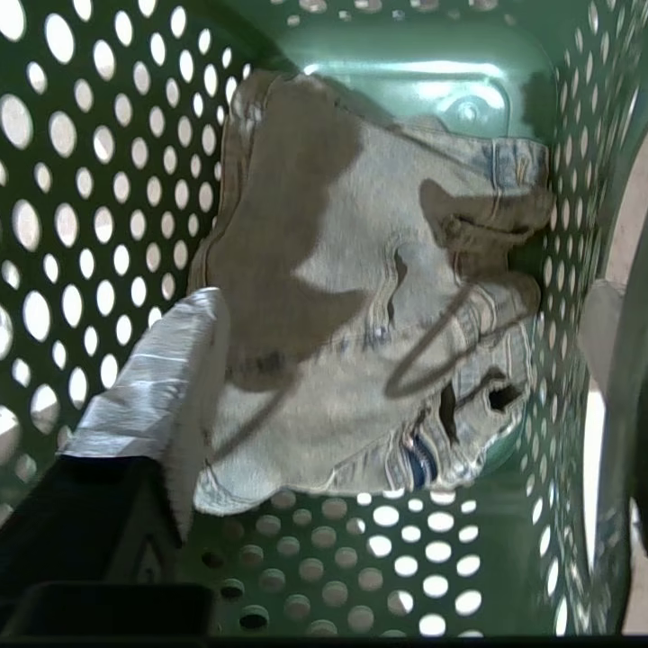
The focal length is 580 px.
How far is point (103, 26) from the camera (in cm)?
24.5
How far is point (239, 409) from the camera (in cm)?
32.6
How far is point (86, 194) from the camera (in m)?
0.223
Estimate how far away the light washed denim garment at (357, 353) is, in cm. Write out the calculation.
True size ≈ 23.3 cm
Edge pixels: (341, 493), (384, 124)
Apparent size = √((384 - 341)² + (493 - 124)²) = 371 px
Distance = focal length × true size / apparent size = 580 × 23.3 / 371 = 36.4 cm
